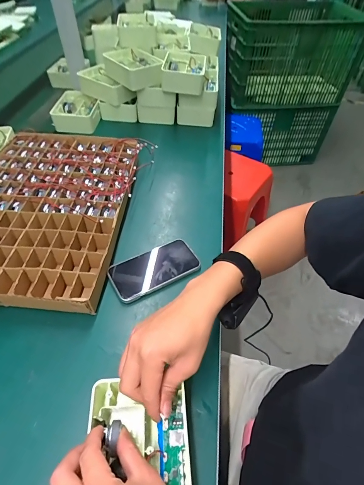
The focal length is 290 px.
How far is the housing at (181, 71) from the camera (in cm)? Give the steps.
Opposite edges: (161, 73), (204, 73)
True span across the view ≈ 11.3 cm
Apparent span = 204 − 161 = 43 px
Distance = focal length × true span ÷ apparent span = 290 × 11.3 ÷ 43 = 76.2 cm
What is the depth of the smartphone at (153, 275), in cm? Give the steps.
Opposite edges: (113, 288), (191, 250)
True span across the view ≈ 14.7 cm
Apparent span = √((191 − 113)² + (288 − 250)²) = 87 px
Distance = focal length × true span ÷ apparent span = 290 × 14.7 ÷ 87 = 49.0 cm
